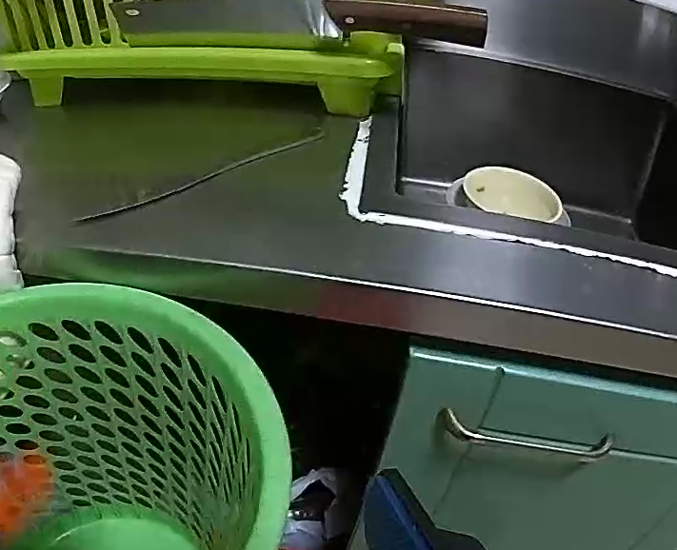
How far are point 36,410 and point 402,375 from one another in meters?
0.26

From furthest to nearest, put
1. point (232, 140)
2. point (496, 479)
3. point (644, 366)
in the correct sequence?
point (232, 140) → point (496, 479) → point (644, 366)

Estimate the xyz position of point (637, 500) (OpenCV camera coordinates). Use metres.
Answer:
(0.262, 0.172, 0.420)

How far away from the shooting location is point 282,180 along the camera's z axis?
1.366 feet

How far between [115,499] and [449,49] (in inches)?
24.90

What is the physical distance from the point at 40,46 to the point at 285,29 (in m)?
0.24

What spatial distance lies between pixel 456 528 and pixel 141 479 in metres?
0.28

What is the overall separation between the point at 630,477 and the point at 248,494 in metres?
0.31

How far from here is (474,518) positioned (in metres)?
0.46

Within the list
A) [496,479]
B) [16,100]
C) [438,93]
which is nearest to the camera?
[496,479]

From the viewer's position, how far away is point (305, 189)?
0.41m

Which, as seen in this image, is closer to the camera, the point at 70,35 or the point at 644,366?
the point at 644,366

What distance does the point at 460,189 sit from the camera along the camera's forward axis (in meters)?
0.68

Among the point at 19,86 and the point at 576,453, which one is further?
the point at 19,86

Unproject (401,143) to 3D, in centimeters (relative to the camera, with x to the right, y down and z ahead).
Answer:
(5.7, -11.2, 49.6)

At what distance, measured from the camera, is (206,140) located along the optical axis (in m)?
0.46

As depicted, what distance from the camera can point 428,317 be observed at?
13.41 inches

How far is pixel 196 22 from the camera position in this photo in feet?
1.44

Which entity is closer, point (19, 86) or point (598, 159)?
point (19, 86)

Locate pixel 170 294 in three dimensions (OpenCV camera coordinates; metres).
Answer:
(-0.104, 0.012, 0.354)

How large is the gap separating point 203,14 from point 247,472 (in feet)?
1.15

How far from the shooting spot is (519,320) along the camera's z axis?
334mm

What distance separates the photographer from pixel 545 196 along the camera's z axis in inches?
26.30
